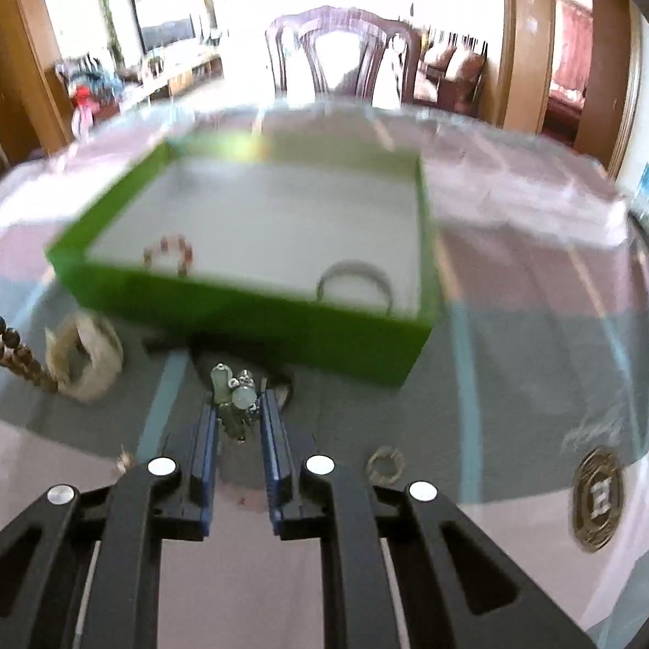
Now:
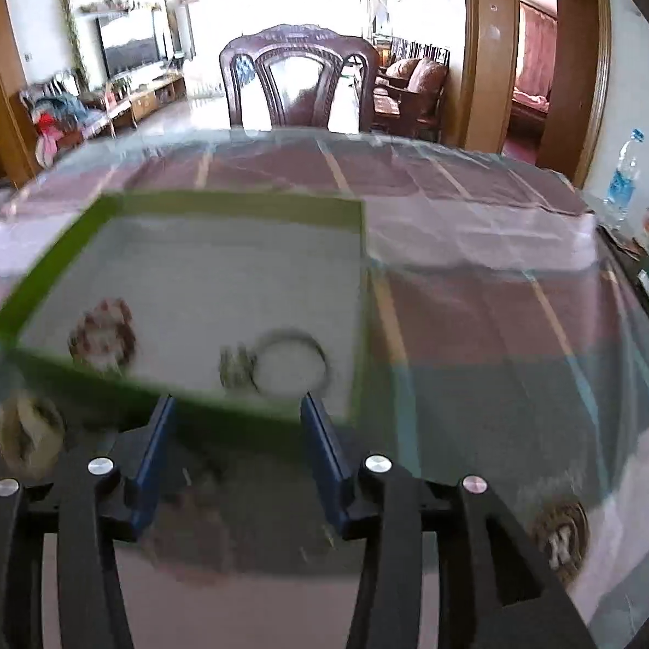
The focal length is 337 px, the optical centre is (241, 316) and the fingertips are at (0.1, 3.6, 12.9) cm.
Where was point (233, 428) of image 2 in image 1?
[305, 344]
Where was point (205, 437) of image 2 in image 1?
[275, 355]
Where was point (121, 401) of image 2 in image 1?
[189, 324]
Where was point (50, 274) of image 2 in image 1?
[114, 207]
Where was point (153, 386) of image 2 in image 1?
[230, 282]
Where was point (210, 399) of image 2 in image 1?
[292, 294]
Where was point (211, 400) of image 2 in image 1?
[293, 295]
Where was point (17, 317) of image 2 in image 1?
[79, 241]
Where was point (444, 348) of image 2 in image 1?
[494, 294]
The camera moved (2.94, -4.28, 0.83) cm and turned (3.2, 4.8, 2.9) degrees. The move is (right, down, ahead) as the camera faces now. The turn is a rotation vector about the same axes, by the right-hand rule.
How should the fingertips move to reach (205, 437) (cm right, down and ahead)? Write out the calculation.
In image 1: (275, 355)
Lens distortion: too large to triangulate
Depth ≈ 20.8 cm
Right of the camera ≈ -2.3 cm
Down from the camera ≈ 7.8 cm
Offset = (right, down, depth) - fingertips = (-2.3, 7.8, 20.8) - (0.1, 3.6, 12.9) = (-2.4, 4.2, 7.9) cm
Would closing now pinch that exact spot? no
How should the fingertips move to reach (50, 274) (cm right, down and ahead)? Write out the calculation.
In image 1: (114, 207)
Lens distortion: too large to triangulate
Depth ≈ 27.9 cm
Right of the camera ≈ -18.0 cm
Down from the camera ≈ -4.0 cm
Offset = (right, down, depth) - fingertips = (-18.0, -4.0, 27.9) - (0.1, 3.6, 12.9) = (-18.1, -7.6, 15.0) cm
Would closing now pinch that exact spot? no
